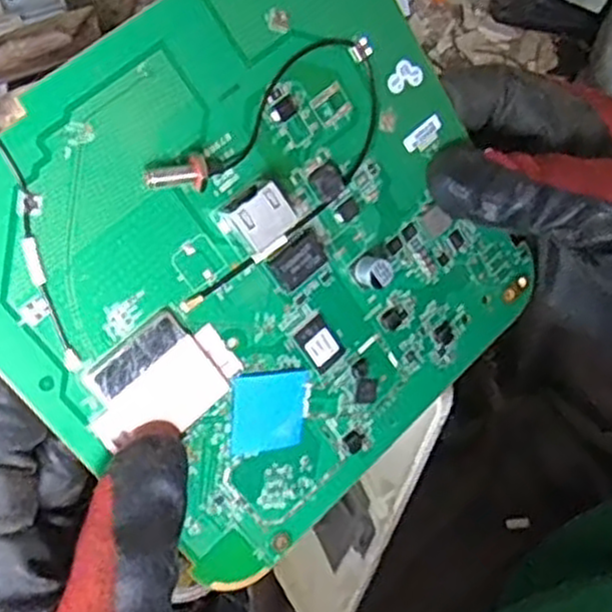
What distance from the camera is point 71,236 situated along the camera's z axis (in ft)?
0.702

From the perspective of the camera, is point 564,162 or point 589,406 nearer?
point 564,162

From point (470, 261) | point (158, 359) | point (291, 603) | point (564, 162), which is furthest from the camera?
point (291, 603)

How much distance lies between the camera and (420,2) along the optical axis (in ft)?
3.490

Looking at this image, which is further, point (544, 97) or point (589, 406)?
point (589, 406)

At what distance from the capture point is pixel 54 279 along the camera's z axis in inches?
8.39

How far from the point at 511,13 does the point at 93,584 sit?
103.0cm

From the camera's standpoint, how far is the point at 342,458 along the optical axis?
10.69 inches

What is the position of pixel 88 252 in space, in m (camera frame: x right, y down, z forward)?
(-0.062, -0.015, 0.217)

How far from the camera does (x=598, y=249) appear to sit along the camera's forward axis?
0.835 feet

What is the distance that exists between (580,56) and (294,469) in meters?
0.955

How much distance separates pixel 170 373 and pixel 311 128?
9.0 cm

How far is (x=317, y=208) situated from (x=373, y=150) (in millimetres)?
30

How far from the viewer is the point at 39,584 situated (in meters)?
0.218

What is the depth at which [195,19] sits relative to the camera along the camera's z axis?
22.0cm

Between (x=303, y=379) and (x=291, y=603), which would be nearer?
(x=303, y=379)

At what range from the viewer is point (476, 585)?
1.511 ft

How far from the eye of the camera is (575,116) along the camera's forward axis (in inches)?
10.61

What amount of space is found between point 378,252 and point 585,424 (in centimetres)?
25.1

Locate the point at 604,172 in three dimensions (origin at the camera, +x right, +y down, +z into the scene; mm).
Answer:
(101, -45, 251)

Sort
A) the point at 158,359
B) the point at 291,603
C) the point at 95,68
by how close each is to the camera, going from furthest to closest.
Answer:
the point at 291,603 > the point at 158,359 > the point at 95,68

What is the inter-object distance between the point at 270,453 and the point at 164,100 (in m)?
0.121

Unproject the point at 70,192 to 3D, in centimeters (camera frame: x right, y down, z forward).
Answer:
(-6.7, -3.2, 21.2)
